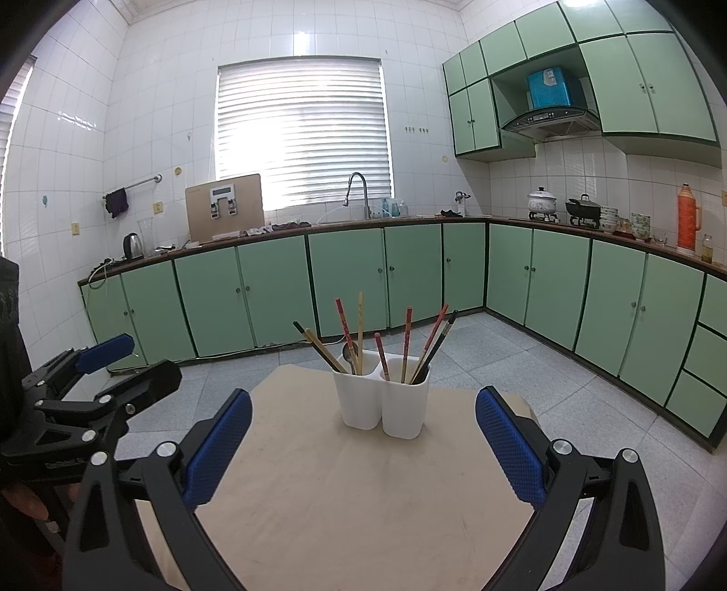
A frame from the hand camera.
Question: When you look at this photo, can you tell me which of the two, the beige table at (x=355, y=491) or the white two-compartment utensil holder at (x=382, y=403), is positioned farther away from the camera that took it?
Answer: white two-compartment utensil holder

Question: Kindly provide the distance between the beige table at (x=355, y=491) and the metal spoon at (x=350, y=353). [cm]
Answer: 22.5

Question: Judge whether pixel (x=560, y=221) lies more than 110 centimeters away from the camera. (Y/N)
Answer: Y

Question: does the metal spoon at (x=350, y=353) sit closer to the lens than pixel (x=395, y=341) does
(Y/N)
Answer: Y

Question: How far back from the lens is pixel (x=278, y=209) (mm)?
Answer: 2051

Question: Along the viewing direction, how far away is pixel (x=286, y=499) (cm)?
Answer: 32.0

